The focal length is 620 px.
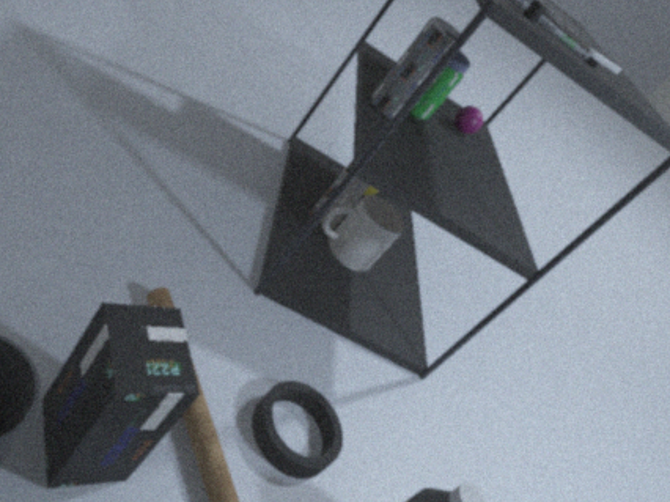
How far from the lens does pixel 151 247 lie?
73.1 cm

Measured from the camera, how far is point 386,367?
83.8cm

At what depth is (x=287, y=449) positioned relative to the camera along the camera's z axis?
62.5 cm

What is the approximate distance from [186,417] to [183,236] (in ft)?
0.84

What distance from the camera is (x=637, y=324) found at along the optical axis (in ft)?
4.88

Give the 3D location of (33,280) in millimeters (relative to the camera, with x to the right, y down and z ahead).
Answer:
(-295, 29, 609)

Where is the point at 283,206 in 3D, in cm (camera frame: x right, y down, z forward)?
(-7.6, -6.6, 92.1)

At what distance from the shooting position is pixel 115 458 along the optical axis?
0.50 metres

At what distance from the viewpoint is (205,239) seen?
2.609 ft

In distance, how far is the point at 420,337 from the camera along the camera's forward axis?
90.3cm

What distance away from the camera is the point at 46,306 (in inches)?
23.59
